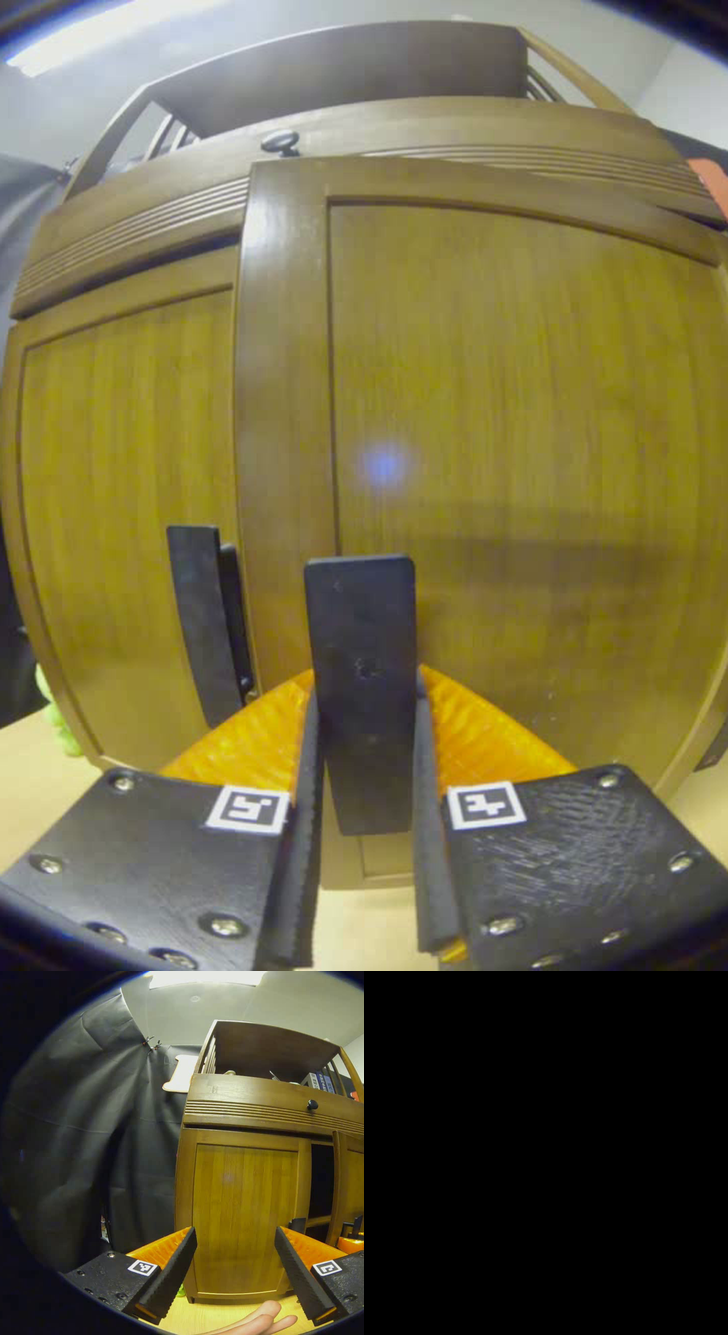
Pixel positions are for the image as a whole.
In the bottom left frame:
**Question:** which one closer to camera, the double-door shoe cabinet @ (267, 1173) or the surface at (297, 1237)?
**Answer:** The surface at (297, 1237).

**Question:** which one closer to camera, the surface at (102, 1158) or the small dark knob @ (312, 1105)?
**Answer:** The small dark knob @ (312, 1105).

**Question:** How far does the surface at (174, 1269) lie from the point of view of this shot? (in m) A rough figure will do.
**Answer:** About 0.08 m.

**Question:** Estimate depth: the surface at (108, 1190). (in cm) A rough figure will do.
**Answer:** About 61 cm.

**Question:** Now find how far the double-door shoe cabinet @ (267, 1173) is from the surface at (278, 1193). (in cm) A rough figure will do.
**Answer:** About 5 cm.

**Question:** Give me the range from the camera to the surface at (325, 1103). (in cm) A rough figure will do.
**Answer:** About 24 cm.

